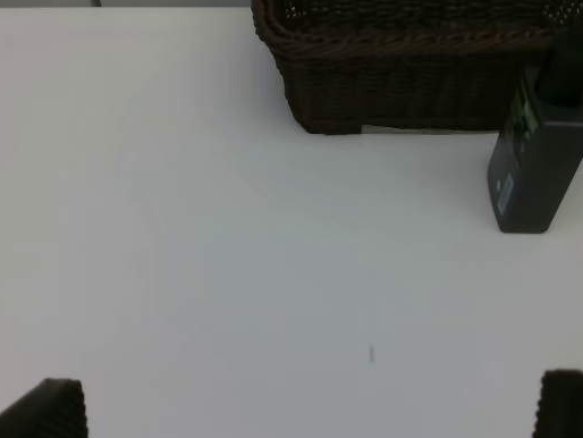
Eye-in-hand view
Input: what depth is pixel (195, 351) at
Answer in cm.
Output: 41.3 cm
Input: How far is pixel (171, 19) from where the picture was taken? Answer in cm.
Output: 63.5 cm
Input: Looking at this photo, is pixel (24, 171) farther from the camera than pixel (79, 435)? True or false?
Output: true
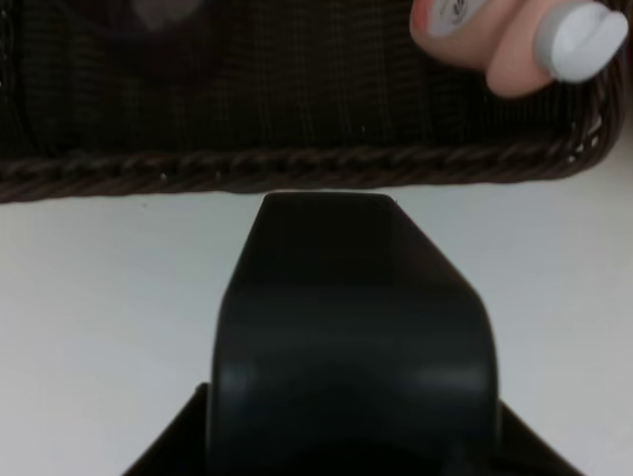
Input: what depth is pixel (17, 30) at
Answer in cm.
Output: 33.6 cm
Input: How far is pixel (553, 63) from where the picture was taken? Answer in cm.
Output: 24.1 cm
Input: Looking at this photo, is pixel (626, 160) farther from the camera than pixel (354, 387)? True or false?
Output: true
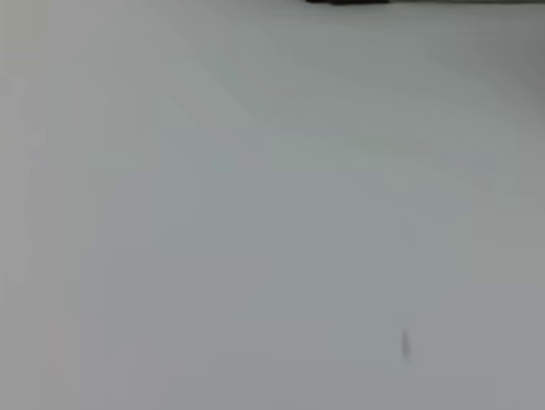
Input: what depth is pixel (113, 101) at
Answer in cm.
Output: 49.2 cm
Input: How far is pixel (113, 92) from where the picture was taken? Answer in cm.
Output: 49.6 cm
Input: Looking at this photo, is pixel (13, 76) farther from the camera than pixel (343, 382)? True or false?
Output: true
